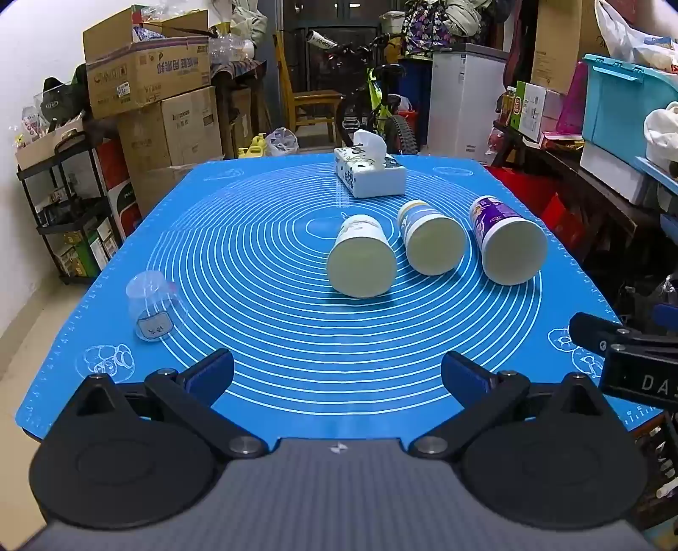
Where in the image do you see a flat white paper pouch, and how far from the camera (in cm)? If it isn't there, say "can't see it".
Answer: can't see it
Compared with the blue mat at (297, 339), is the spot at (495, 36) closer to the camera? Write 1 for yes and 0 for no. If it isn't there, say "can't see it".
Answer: 0
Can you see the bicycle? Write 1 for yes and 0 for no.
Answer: 1
